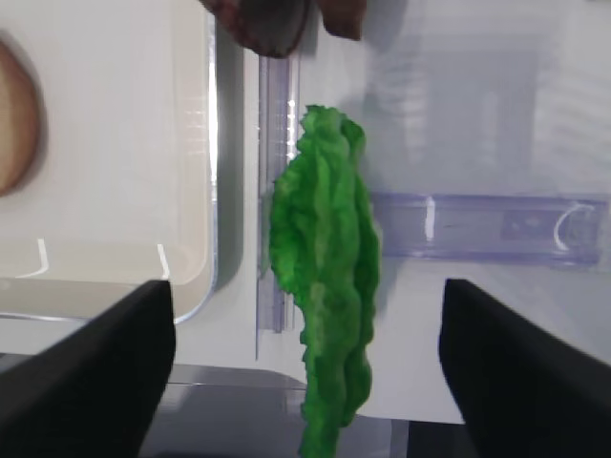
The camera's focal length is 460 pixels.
jaw alignment to the placed bun seen at (20, 118)	134 mm to the left and 29 mm up
gripper advance to level with the placed bun seen at (20, 118)	118 mm
